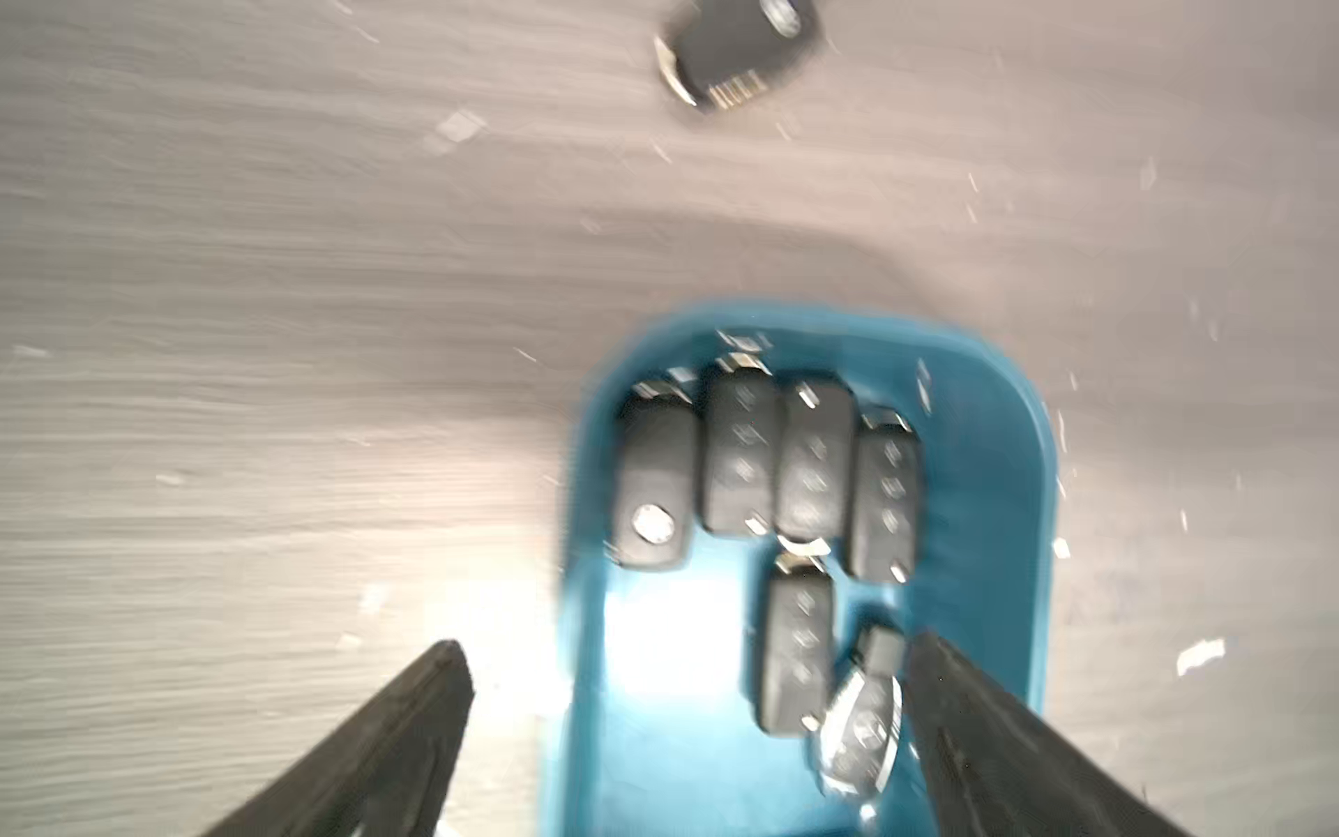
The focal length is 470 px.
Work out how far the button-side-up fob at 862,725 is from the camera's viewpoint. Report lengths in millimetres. approximately 200 mm
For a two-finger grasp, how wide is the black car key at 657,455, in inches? approximately 1.2 in
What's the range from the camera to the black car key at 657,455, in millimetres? approximately 175 mm
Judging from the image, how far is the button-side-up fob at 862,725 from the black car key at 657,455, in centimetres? approximately 14.2 cm
